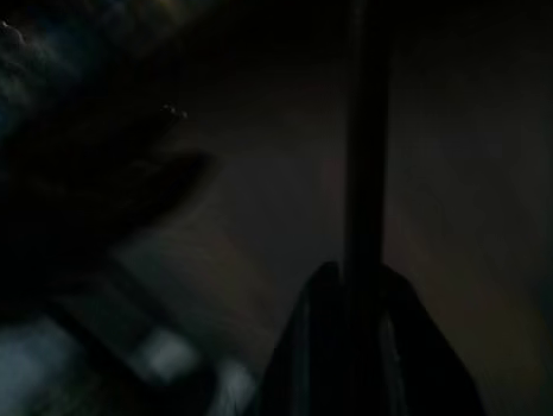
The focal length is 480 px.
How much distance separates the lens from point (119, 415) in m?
0.896

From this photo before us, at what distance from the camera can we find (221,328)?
91.7cm

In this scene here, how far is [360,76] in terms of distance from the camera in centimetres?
7.3

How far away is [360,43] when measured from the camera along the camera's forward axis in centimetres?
7.1

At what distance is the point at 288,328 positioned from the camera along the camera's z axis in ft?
0.274

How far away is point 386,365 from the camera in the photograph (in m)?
0.075

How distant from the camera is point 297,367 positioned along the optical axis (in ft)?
0.243

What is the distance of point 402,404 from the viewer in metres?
0.068

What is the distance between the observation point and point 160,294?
0.947 m
